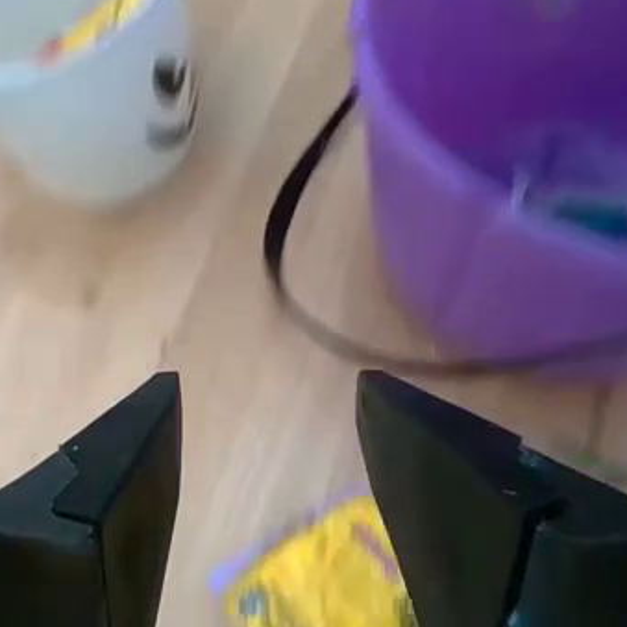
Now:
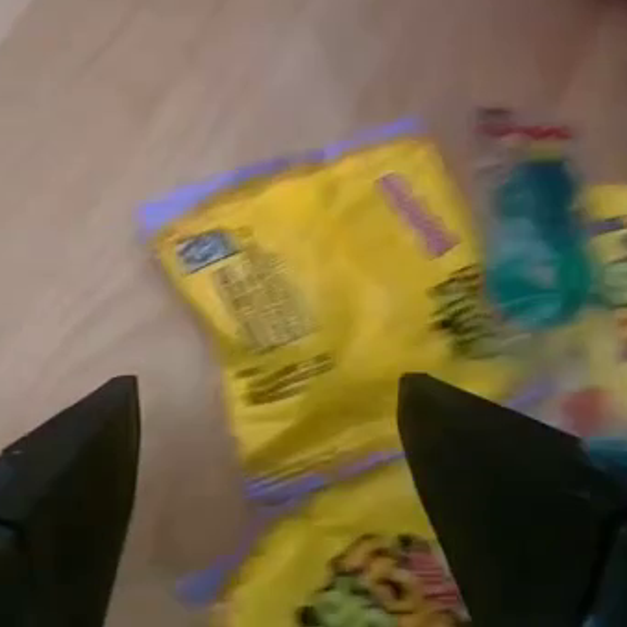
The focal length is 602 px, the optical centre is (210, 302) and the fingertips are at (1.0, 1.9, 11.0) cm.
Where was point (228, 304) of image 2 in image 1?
out of view
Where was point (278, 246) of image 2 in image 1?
[295, 594]
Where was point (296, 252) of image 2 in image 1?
[306, 596]
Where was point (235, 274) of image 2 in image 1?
[271, 620]
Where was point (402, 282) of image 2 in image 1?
[375, 606]
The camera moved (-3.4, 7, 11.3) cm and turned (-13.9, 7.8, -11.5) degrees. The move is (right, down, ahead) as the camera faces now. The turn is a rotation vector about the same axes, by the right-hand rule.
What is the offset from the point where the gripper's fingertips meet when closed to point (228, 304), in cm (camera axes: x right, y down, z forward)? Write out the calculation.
Same point in image 1: out of view, so can't triangulate
Estimated depth ≈ 14.3 cm
Right of the camera = (x - centre x) × depth / focal length = (228 - 210) × 14.3 / 602 = 0.4 cm
Down from the camera = (y - centre y) × depth / focal length = (304 - 302) × 14.3 / 602 = 0.0 cm
Offset = (right, down, depth) - fingertips = (0.4, 0.0, 14.3) - (1.0, 1.9, 11.0) = (-0.6, -1.9, 3.3) cm
If I closed now, would that point be between the fingertips? no
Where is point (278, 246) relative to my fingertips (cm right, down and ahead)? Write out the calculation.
Same point in image 1: (295, 594)
Lens distortion: small
Corrected for the turn = (295, 594) rotated by (13.9, -7.8, 11.5) degrees = (168, 432)
Shift in y = 432 - 246 = 186 px
Pixels from centre = 432 - 302 = 130 px
Depth = (focal length × move down - pixels from centre × move ahead) / shift = (602 × 7 - 130 × 11.3) / 186 = (4214 - 1469) / 186 = 2745 / 186 = 14.8 cm
Right of the camera = (x - centre x) × depth / focal length = (278 - 210) × 14.8 / 602 = 1.7 cm
Down from the camera = (y - centre y) × depth / focal length = (246 - 302) × 14.8 / 602 = -1.4 cm
Offset = (right, down, depth) - fingertips = (1.7, -1.4, 14.8) - (1.0, 1.9, 11.0) = (0.7, -3.3, 3.8) cm
If I closed now, would that point be between the fingertips? no
